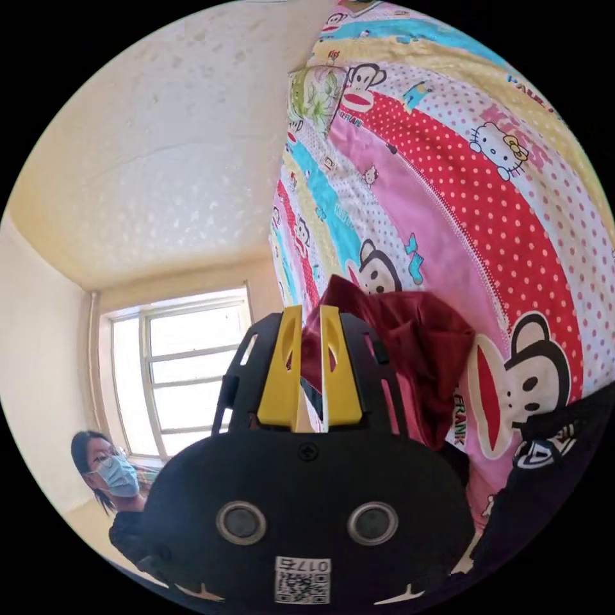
Operator: What's the camera depth reading for the spot at (293, 281) in mm? Roughly is fine.
Robot: About 1043 mm
Operator: Taking depth into account, what's the distance between the spot at (196, 382) and the spot at (180, 256) in mm? Roughly is fine.
Robot: About 1277 mm
Operator: For the log: distance between the spot at (291, 156) and the spot at (372, 236) in mm? Roughly is fine.
Robot: About 739 mm
Operator: Can you tell me which is farther away, the spot at (172, 274) or the spot at (360, 259)?
Robot: The spot at (172, 274)
Operator: depth of the spot at (196, 382)
Give it in mm. Roughly is fine.
Robot: About 1587 mm
Operator: Could you work out the distance between the spot at (293, 281) and the spot at (172, 274) in mm? Roughly is fine.
Robot: About 1544 mm
Operator: I'm trying to tell which is farther from the camera, the spot at (180, 256) or the spot at (372, 236).
Robot: The spot at (180, 256)
Operator: Give the depth of the spot at (291, 156) relative to the camera. Give it in mm. Roughly is fine.
Robot: About 695 mm
